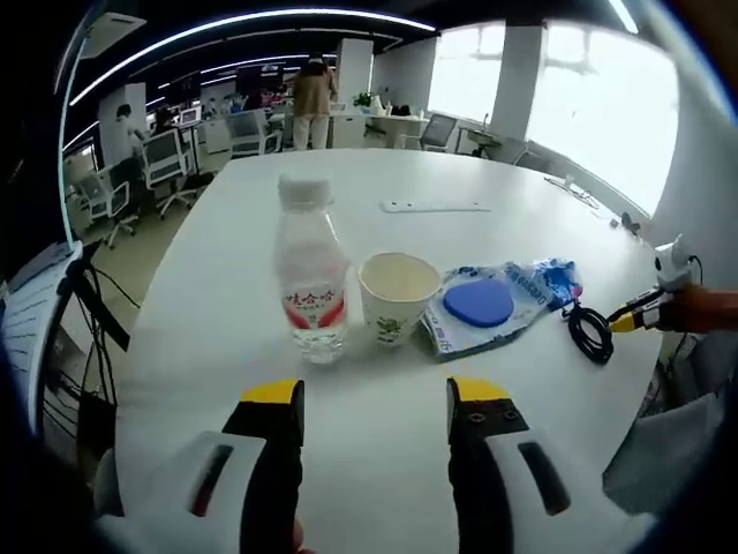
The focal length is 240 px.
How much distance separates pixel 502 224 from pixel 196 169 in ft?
11.808

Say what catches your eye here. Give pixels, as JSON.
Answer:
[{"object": "paper cup", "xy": [398, 297]}]

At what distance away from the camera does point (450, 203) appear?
0.553 meters

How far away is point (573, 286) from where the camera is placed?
13.44 inches

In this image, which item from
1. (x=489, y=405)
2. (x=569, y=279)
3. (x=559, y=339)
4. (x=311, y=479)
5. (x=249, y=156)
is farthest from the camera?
(x=249, y=156)

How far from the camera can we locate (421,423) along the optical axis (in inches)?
7.35

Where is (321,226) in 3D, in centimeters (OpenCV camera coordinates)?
(-3.2, -2.8, 13.6)

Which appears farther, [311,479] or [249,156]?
[249,156]

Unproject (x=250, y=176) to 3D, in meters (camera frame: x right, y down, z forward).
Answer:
(-0.376, -0.295, 0.615)

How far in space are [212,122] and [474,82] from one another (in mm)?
4813

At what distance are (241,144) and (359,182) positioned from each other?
2.360 meters

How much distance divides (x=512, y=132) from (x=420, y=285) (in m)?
3.112

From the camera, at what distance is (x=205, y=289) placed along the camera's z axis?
0.910ft

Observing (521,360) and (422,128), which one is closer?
(521,360)

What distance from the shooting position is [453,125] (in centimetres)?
205.4

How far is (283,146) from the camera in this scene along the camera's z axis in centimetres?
243.2

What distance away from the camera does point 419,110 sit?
3.102 metres

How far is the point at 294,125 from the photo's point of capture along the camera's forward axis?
2110mm
